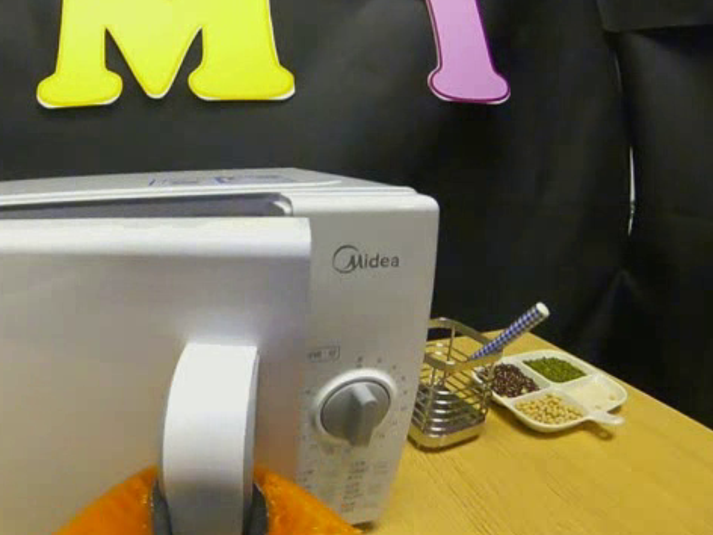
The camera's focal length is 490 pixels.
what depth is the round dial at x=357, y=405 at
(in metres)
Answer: 0.237 metres
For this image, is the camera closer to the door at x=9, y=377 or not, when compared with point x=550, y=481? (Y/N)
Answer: Y
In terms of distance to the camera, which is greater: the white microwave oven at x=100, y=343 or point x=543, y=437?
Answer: point x=543, y=437
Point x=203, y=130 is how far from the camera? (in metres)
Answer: 0.600 metres
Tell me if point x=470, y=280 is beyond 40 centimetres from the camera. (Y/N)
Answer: Y
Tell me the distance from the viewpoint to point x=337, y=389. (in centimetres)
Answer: 23.7 centimetres
